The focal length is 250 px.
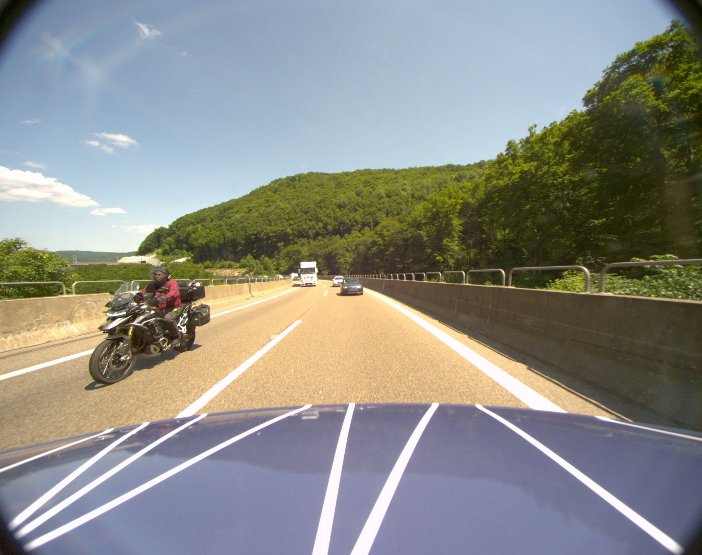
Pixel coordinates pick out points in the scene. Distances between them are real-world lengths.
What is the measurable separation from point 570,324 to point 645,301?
11967 millimetres

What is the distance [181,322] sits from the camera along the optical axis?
200 inches

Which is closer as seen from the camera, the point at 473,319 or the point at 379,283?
the point at 473,319

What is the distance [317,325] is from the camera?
27.8 ft

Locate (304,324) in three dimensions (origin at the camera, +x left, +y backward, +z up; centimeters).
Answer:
(165, -853, -154)

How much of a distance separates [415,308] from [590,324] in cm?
800

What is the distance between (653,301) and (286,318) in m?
15.1

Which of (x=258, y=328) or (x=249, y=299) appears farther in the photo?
(x=249, y=299)

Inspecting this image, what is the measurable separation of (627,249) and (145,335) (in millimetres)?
34458

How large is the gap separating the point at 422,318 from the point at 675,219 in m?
28.3

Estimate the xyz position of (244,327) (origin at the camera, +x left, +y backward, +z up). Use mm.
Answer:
(3641, -8314, -1600)

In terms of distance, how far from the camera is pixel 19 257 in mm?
9821

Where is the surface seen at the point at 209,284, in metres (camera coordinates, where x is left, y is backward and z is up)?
(8.39, -14.48, -0.27)

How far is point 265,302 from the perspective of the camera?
653 inches

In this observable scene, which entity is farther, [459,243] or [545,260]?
[459,243]

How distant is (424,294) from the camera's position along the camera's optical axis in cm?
1050

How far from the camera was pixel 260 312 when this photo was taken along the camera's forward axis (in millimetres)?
12164

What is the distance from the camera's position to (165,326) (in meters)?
4.38

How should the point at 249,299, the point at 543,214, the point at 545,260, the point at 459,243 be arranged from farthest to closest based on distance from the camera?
the point at 459,243
the point at 545,260
the point at 543,214
the point at 249,299

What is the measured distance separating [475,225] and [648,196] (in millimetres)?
53772

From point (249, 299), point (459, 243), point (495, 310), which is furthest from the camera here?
point (459, 243)

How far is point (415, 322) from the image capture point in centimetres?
826

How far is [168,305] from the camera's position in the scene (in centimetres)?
438
